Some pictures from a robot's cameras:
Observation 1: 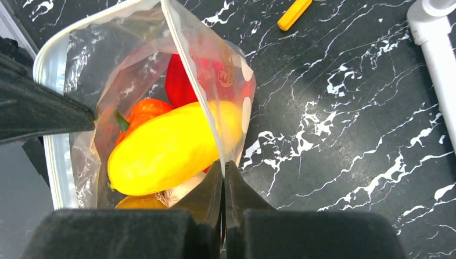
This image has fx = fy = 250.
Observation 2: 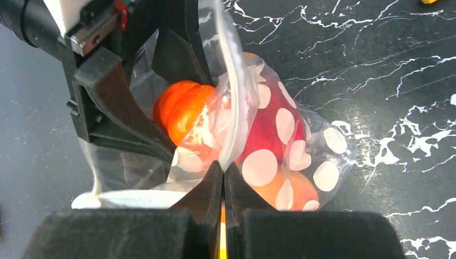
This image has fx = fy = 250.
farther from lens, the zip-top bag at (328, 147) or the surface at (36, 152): the surface at (36, 152)
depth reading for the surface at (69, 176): 0.42 meters
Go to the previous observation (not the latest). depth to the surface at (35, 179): 0.45 meters
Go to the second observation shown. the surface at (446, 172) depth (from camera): 0.24 meters
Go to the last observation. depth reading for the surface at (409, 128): 0.26 meters
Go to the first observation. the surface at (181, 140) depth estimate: 0.17 meters
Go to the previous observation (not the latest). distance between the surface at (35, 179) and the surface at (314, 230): 0.55 meters
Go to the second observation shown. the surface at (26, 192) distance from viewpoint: 0.46 meters
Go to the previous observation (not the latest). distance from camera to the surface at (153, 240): 0.03 meters
